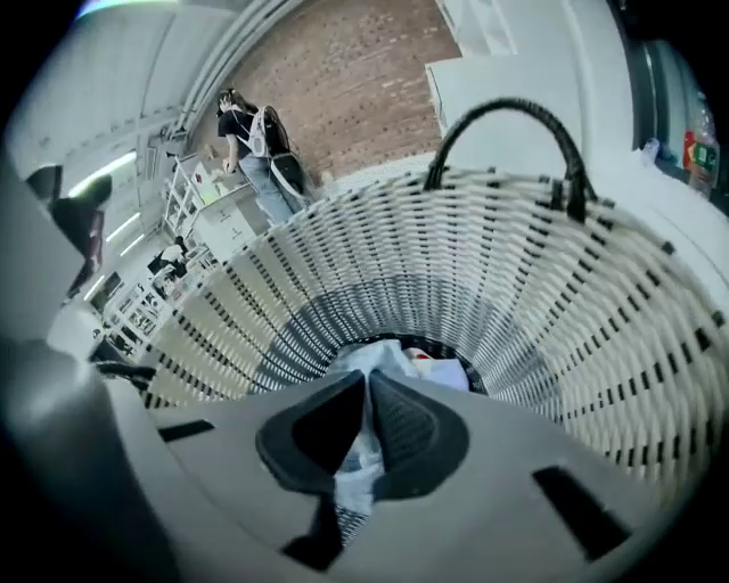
From the viewpoint of this photo, the spot at pixel (390, 144) is 1.42 m away.
The real-world distance between the spot at pixel (395, 145) and the spot at pixel (256, 218) is approximately 1.56 m.
The estimated depth of the spot at pixel (256, 218) from the camera is 1.47 m.
As the crow flies, the spot at pixel (250, 216) to the spot at pixel (390, 144) is 1.56 m.
The range from the camera to the spot at pixel (212, 249) is 1.35 m.
The direct distance between the spot at pixel (212, 249) and the spot at pixel (416, 130) works out to 2.30 m.
The scene depth at the spot at pixel (250, 216) is 1.41 m.
The camera sees the spot at pixel (395, 145) at a depth of 1.41 m.
